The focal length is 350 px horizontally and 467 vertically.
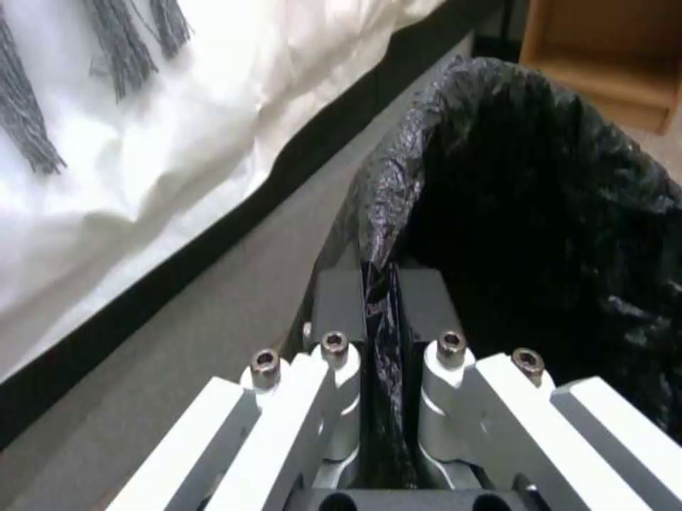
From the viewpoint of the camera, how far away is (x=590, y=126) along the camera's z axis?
173 mm

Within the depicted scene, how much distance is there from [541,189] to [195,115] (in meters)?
0.228

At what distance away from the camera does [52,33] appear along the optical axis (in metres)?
0.184

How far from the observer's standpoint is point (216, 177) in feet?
0.940

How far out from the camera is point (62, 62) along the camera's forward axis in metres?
0.188

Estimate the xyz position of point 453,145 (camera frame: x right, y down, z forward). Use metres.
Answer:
(0.050, -0.039, 0.159)

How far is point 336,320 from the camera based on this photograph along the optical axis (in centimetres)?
10.1

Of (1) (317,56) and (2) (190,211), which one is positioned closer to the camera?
(2) (190,211)

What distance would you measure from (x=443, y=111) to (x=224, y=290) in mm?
357

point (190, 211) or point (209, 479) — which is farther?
point (190, 211)

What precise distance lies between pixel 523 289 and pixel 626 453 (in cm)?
16.5

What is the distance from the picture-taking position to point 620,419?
7.0cm

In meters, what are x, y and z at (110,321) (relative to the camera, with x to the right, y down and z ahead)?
(-0.214, 0.043, 0.316)

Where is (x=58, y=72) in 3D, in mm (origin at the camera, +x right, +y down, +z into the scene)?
(-155, -76, 187)

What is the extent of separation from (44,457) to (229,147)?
299 mm

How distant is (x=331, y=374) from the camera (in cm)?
8.6

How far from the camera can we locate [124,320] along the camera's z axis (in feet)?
1.085

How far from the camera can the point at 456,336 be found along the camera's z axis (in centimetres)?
9.3

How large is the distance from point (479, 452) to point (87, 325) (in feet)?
1.086

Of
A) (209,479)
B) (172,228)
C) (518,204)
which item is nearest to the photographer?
(209,479)

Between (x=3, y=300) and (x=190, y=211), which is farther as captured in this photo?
(x=190, y=211)

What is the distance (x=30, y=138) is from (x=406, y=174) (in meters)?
0.195

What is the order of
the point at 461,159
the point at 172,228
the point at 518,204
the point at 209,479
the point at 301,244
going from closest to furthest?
the point at 209,479, the point at 461,159, the point at 518,204, the point at 172,228, the point at 301,244
